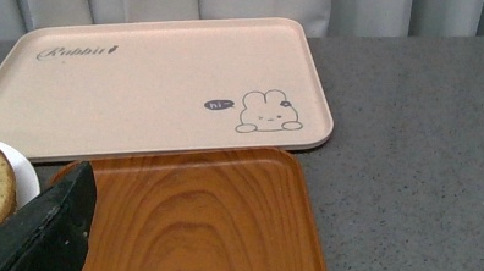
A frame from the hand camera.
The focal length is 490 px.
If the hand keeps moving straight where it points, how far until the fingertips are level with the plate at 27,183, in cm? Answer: 21.4 centimetres
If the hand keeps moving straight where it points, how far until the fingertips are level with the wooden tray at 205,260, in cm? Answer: 16.4 centimetres
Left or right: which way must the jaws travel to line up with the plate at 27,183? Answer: left
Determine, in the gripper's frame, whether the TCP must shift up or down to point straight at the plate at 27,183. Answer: down
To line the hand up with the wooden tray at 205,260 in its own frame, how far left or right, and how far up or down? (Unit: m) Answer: 0.039 metres left; 0.239 metres down
